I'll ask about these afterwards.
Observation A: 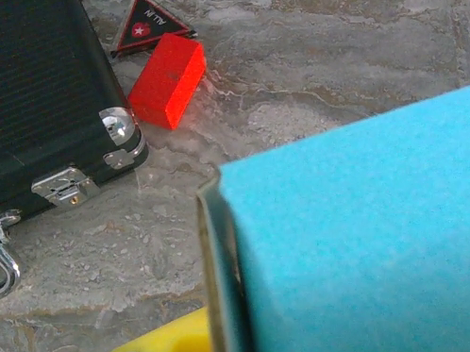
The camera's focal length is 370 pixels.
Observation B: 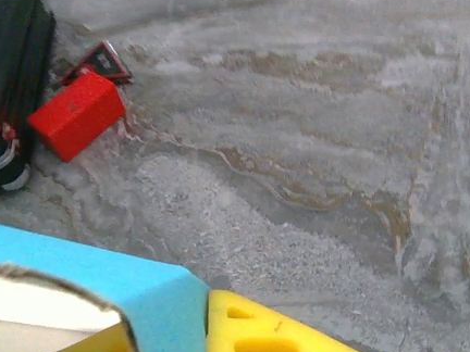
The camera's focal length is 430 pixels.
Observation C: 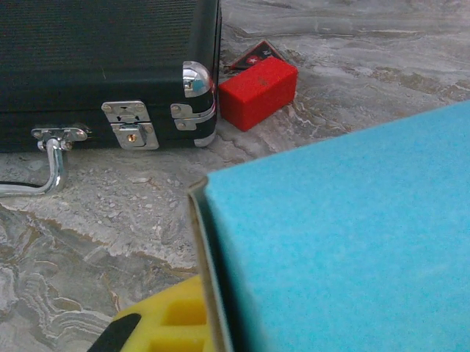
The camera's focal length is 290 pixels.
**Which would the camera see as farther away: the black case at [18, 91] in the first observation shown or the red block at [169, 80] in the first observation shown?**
Ranking the black case at [18, 91] in the first observation shown and the red block at [169, 80] in the first observation shown by depth, the farther comes out as the red block.

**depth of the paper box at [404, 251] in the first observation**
The paper box at [404, 251] in the first observation lies at roughly 5.8 centimeters from the camera.

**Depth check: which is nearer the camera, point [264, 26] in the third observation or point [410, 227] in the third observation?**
Measured from the camera, the closer of point [264, 26] in the third observation and point [410, 227] in the third observation is point [410, 227] in the third observation.

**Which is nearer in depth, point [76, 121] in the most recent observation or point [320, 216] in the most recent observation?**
Measured from the camera, the closer of point [76, 121] in the most recent observation and point [320, 216] in the most recent observation is point [320, 216] in the most recent observation.

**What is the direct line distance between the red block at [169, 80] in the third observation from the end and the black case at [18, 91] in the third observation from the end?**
The straight-line distance between the red block at [169, 80] in the third observation from the end and the black case at [18, 91] in the third observation from the end is 8.9 centimeters.

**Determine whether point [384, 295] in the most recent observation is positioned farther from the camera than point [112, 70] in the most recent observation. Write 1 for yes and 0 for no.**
0

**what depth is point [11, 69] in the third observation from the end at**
Point [11, 69] in the third observation from the end lies at roughly 21.9 centimeters from the camera.

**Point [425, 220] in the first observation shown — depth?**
Point [425, 220] in the first observation shown is at a depth of 6.0 centimeters.

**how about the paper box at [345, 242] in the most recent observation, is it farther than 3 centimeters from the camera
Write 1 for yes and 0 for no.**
1

